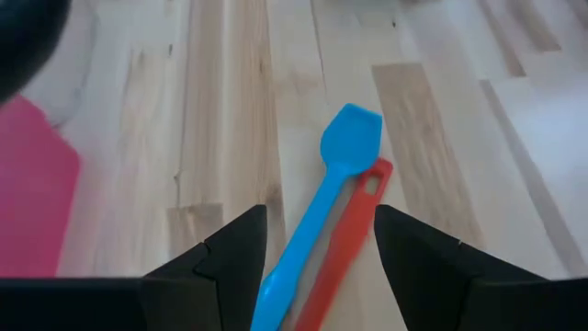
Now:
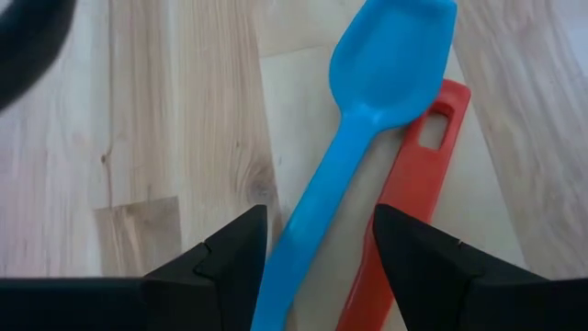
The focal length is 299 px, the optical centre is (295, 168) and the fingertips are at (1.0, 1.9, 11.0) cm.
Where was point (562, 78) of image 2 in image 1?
[444, 158]
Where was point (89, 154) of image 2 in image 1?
[165, 174]
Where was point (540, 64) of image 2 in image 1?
[434, 150]
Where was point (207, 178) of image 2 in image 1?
[241, 194]
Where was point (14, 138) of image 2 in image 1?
[116, 159]
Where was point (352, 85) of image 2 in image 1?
[333, 151]
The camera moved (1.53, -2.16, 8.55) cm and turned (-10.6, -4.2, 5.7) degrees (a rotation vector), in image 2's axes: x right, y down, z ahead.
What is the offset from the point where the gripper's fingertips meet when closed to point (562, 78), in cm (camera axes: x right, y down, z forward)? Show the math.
Match in image 1: (444, 158)
Lens distortion: small
With the camera's turn undone = (444, 158) rotated by (10.6, 4.2, -5.7) degrees = (473, 83)
Shift in x = 473 - 562 = -89 px
Pixels from centre = 473 - 295 = 178 px
Depth = (focal length * move right - pixels from centre * move ahead) / shift = (299 * 1.53 - 178 * 8.55) / (-89) = (457.47 - 1521.9) / (-89) = -1064.43 / (-89) = 12.0 cm
Right of the camera: about 10.9 cm
Down from the camera: about -3.6 cm
Offset = (right, down, depth) - fingertips = (10.9, -3.6, 12.0) - (1.0, 1.9, 11.0) = (9.9, -5.5, 1.0) cm
Between the fingers? no
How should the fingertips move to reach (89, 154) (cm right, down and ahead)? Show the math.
Match in image 1: (165, 174)
Lens distortion: small
With the camera's turn undone = (165, 174) rotated by (10.6, 4.2, -5.7) degrees = (188, 131)
Shift in x = 188 - 89 = 99 px
Pixels from centre = 188 - 295 = -107 px
Depth = (focal length * move right - pixels from centre * move ahead) / shift = (299 * 1.53 - (-107) * 8.55) / 99 = (457.47 - (-914.85)) / 99 = 1372.32 / 99 = 13.9 cm
Right of the camera: about -9.8 cm
Down from the camera: about -0.6 cm
Offset = (right, down, depth) - fingertips = (-9.8, -0.6, 13.9) - (1.0, 1.9, 11.0) = (-10.8, -2.5, 2.9) cm
Between the fingers? no
